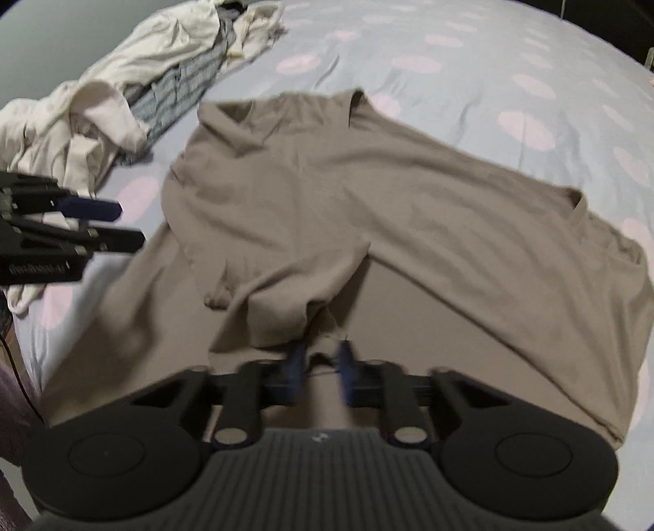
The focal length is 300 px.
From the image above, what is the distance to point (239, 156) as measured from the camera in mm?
250

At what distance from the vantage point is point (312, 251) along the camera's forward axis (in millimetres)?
202

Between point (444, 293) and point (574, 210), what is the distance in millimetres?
154

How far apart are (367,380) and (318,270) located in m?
0.077

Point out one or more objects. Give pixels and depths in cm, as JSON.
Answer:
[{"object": "taupe short-sleeved cotton T-shirt", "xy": [368, 213], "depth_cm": 21.0}]

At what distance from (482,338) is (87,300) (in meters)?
0.335

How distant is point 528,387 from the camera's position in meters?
0.147

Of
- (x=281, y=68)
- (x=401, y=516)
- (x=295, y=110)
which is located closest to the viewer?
(x=401, y=516)

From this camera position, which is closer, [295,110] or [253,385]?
[253,385]

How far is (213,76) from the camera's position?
1.222 feet

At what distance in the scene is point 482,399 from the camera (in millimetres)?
71

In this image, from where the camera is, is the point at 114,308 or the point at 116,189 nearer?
the point at 114,308

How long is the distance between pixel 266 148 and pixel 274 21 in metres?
0.415

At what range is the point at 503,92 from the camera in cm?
28.9

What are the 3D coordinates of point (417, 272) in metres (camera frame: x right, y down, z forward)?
(0.060, -0.002, 0.186)

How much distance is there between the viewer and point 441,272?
18.4 centimetres

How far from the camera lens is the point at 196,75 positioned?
1.172ft

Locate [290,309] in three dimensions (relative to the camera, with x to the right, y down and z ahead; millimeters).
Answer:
(-14, 15, 140)
